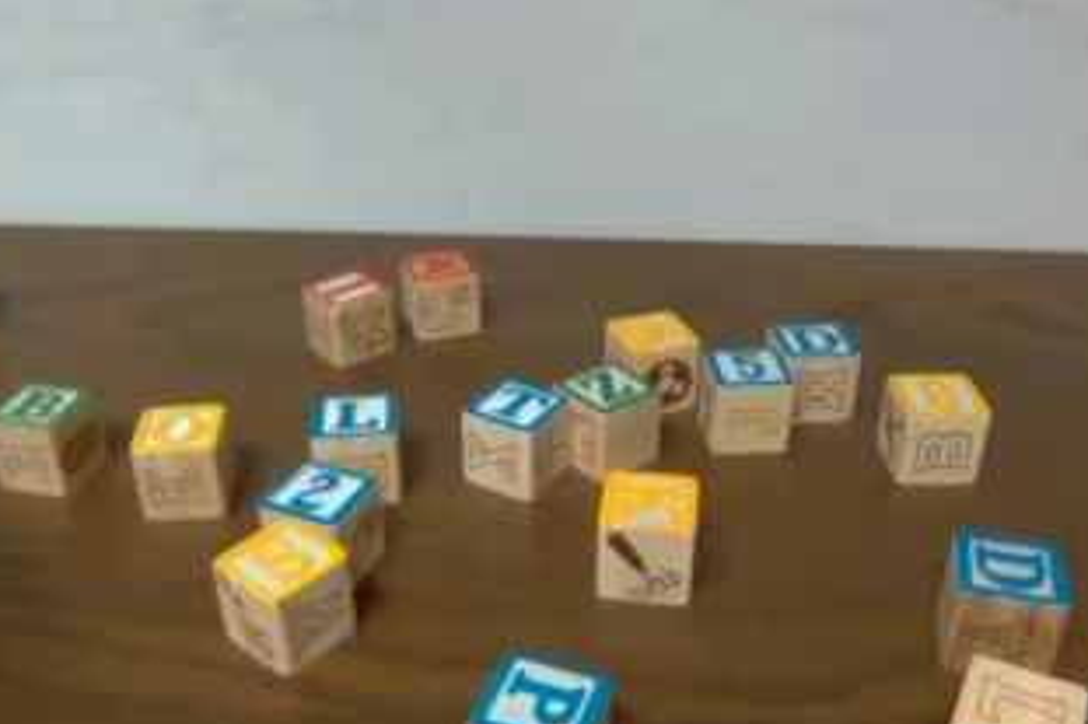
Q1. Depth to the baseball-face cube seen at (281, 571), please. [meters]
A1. 0.332

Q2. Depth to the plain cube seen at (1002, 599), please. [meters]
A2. 0.319

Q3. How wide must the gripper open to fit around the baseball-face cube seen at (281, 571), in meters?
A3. 0.039

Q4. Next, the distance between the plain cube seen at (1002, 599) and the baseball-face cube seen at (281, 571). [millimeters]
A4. 206

